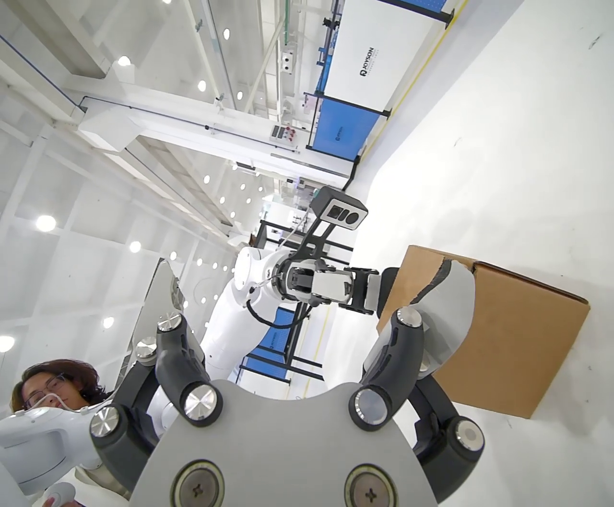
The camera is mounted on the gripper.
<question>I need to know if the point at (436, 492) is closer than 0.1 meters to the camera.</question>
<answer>yes</answer>
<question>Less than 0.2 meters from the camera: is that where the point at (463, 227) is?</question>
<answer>no</answer>
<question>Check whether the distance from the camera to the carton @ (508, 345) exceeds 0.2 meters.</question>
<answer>no</answer>
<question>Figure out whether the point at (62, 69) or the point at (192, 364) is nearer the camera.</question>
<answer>the point at (192, 364)</answer>
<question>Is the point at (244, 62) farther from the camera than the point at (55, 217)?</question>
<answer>yes</answer>
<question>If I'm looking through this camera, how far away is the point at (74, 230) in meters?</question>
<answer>~2.91 meters</answer>
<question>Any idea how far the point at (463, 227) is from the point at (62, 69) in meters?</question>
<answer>~4.14 meters</answer>
